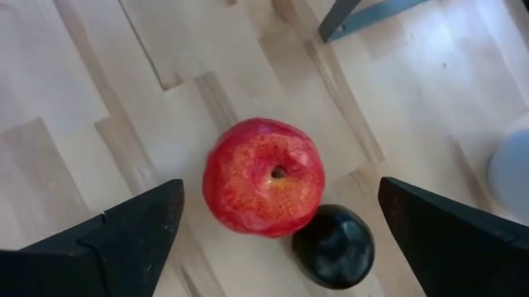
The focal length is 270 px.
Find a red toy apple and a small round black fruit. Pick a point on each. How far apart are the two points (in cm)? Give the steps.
Red toy apple: at (264, 175), depth ≈ 15.2 cm
Small round black fruit: at (334, 246), depth ≈ 18.0 cm
Difference across the image ≈ 6.9 cm
Depth difference = 18.0 - 15.2 = 2.8 cm
Distance = sqrt(difference across the image^2 + depth difference^2) = sqrt(6.9^2 + 2.8^2) = 7.4 cm
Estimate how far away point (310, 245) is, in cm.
18.5
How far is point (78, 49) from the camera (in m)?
0.204
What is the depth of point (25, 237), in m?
0.190
